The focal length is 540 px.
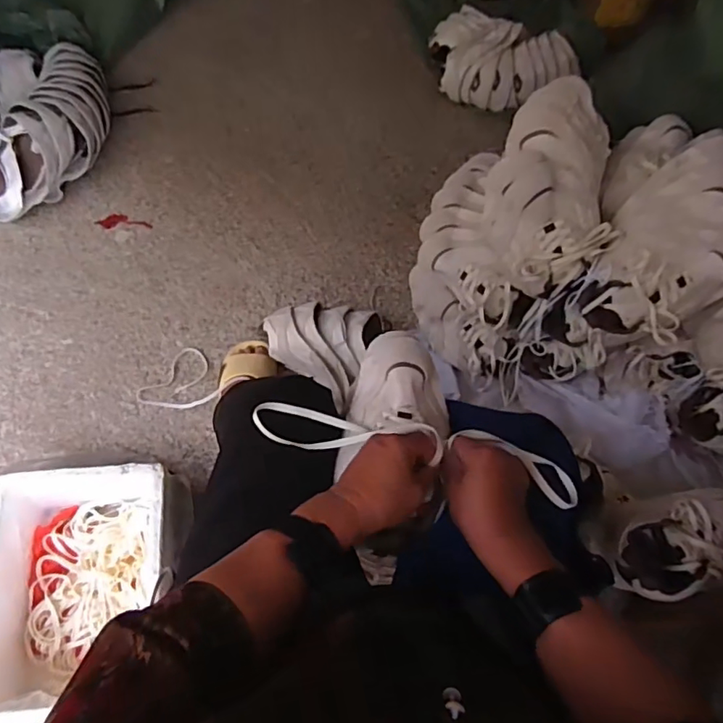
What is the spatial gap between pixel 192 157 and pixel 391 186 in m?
0.481

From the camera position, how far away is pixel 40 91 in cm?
118.4

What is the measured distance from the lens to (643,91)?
3.442ft

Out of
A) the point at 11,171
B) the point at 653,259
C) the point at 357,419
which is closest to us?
the point at 357,419

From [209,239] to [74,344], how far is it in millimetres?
366

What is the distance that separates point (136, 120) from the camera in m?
1.368

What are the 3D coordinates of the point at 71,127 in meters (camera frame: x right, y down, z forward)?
(-0.623, -0.492, 1.171)

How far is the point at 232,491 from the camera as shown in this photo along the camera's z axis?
0.522 m

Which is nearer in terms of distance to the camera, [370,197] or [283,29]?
[370,197]

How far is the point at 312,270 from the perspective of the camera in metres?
1.188

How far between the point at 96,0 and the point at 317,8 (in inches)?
23.10

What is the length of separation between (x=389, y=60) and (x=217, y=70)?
1.510ft

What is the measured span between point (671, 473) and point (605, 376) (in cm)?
20.4

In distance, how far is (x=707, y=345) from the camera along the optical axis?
842 mm

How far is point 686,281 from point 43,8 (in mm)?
1612

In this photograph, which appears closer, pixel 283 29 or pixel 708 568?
pixel 708 568

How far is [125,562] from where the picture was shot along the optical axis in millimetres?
795

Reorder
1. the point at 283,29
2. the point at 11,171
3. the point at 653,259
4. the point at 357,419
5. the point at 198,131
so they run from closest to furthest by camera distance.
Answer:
1. the point at 357,419
2. the point at 653,259
3. the point at 11,171
4. the point at 198,131
5. the point at 283,29

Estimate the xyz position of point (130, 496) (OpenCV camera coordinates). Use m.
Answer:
(-0.389, 0.229, 0.860)

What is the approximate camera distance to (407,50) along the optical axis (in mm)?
1586

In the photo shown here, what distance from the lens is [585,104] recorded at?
886mm

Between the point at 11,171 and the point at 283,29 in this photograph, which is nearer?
the point at 11,171

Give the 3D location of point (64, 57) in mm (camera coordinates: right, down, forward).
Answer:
(-678, -680, 1262)
